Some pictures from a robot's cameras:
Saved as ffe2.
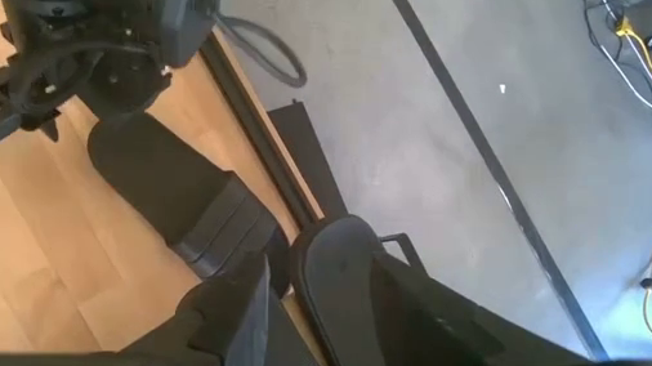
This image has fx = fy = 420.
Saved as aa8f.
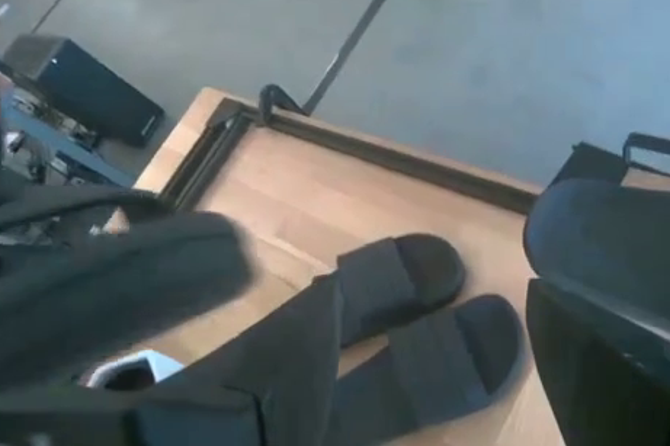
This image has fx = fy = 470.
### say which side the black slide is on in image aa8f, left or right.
right

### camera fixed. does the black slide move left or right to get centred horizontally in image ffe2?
right

